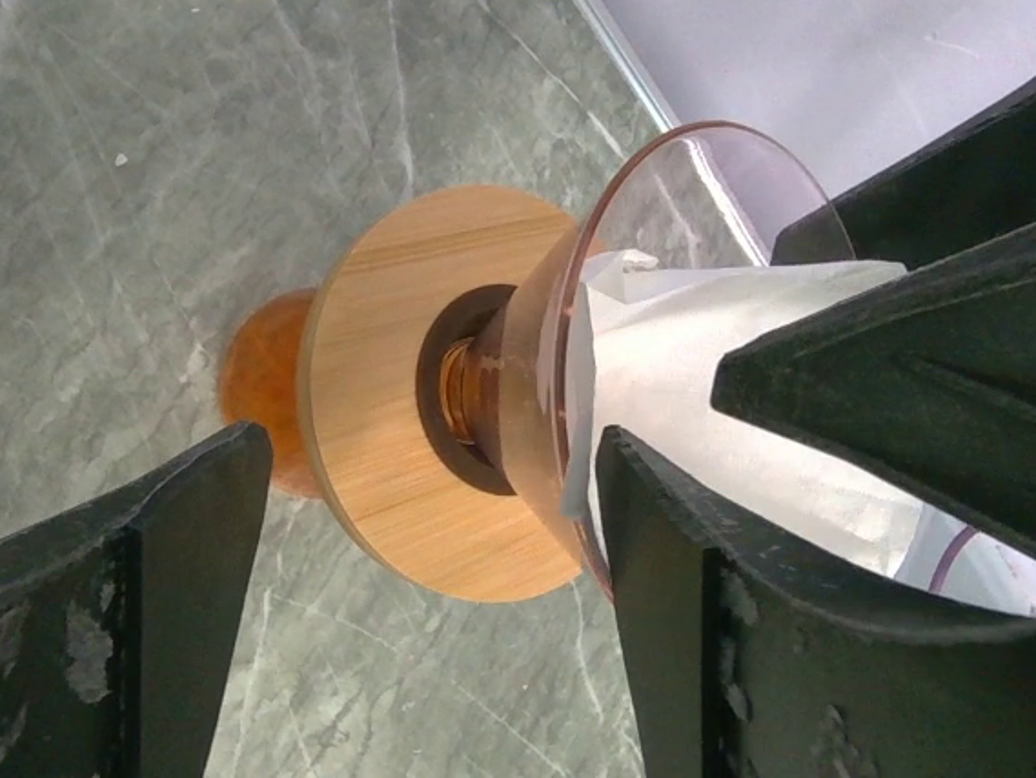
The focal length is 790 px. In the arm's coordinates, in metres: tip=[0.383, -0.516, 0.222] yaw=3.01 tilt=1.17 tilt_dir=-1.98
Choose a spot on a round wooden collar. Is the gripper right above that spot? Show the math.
Round wooden collar: pixel (461, 239)
Going straight down, the gripper lands at: (317, 452)
Gap right in the picture ≈ 0.040 m
Gap up in the picture ≈ 0.062 m
Picture right, in the arm's axes = (cos(yaw), sin(yaw)) = (cos(3.01), sin(3.01)) = (-0.991, 0.131)
Picture up, in the arm's axes = (-sin(yaw), cos(yaw)) = (-0.131, -0.991)
Move = gap right × picture right + gap up × picture up = 0.040 × (-0.991, 0.131) + 0.062 × (-0.131, -0.991) = (-0.048, -0.056) m
Target = tip + move = (0.383, -0.516) + (-0.048, -0.056) = (0.335, -0.572) m
Length of the move = √((-0.048)² + (-0.056)²) = 0.074 m
Lined up (within 0.02 m)? 0.074 ≥ 0.02, so no
